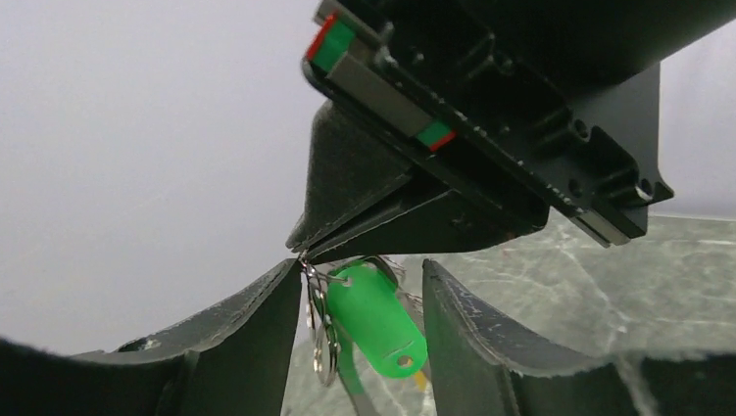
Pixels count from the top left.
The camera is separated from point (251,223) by 612 mm.
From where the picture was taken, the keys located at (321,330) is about 147 mm away.
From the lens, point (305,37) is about 632 mm away.
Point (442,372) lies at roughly 97 mm from the camera.
